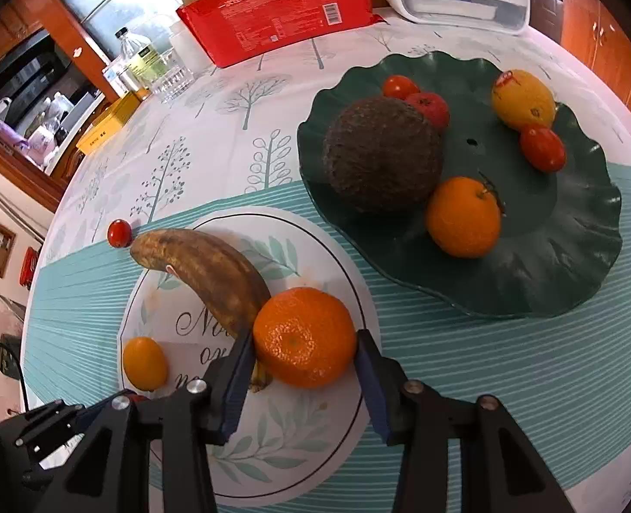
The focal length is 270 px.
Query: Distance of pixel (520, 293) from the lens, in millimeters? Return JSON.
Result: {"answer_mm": 99}
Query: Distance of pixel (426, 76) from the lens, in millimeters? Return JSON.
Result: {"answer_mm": 183}
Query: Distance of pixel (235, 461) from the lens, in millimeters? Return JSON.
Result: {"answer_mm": 113}
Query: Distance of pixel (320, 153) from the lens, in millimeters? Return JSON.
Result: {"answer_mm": 158}
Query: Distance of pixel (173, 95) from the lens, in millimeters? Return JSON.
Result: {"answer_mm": 363}
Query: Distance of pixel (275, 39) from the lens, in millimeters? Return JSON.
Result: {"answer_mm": 314}
